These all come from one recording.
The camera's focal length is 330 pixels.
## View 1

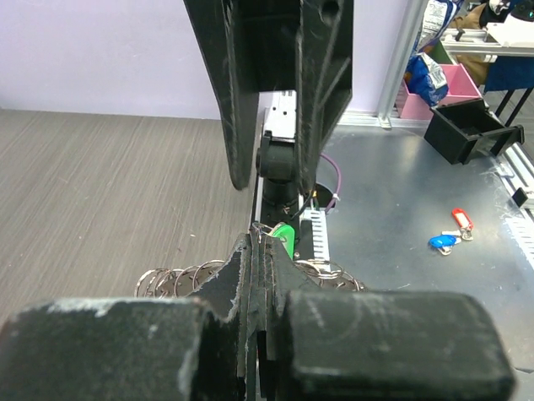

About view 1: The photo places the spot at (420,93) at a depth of 0.755 m.
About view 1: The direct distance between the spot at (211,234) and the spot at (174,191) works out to 0.131 m.
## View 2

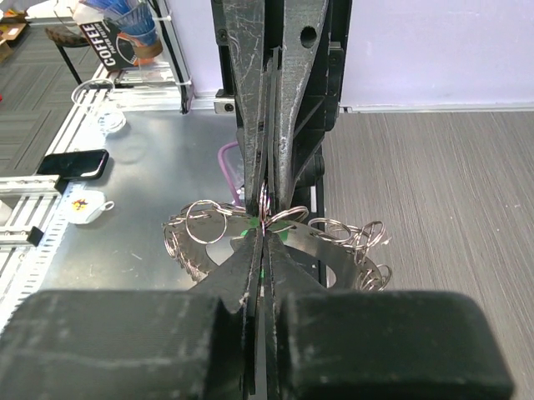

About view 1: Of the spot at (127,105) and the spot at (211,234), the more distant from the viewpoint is the spot at (127,105).
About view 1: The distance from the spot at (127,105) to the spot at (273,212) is 0.507 m.
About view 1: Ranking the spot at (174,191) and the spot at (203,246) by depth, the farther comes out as the spot at (174,191).
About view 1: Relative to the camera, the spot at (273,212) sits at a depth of 0.595 m.
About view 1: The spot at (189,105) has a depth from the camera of 0.824 m.
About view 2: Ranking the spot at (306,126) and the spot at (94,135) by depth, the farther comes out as the spot at (94,135).
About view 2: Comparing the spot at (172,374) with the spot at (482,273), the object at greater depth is the spot at (482,273).
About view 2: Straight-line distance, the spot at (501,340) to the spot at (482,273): 0.099 m.
